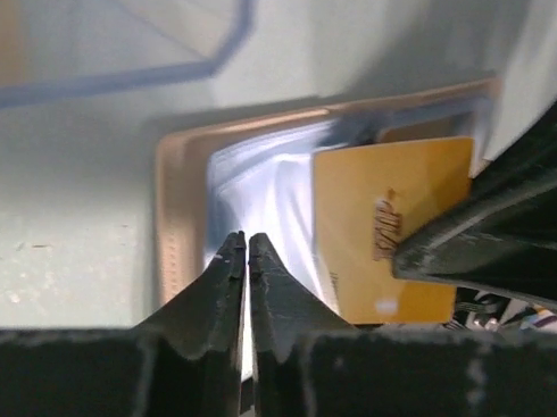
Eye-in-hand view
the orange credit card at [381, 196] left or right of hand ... right
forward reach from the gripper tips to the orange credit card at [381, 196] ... 2.6 cm
